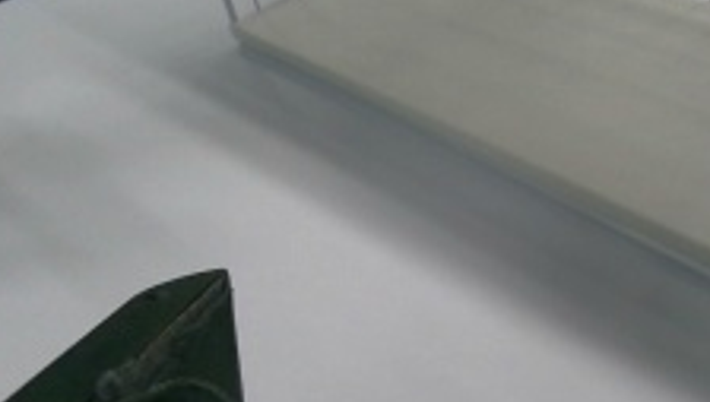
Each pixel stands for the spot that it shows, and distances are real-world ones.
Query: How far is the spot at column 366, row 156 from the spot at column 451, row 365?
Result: Straight line: 12.4 centimetres.
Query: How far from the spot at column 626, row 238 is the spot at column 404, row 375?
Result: Somewhere around 9.7 centimetres.
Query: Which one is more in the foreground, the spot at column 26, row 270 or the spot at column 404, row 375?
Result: The spot at column 404, row 375 is in front.
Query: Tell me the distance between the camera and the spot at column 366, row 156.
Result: 32.0 centimetres from the camera.
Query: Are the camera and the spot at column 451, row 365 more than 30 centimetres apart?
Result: no
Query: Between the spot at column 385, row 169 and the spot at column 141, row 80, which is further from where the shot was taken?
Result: The spot at column 141, row 80, I'd say.
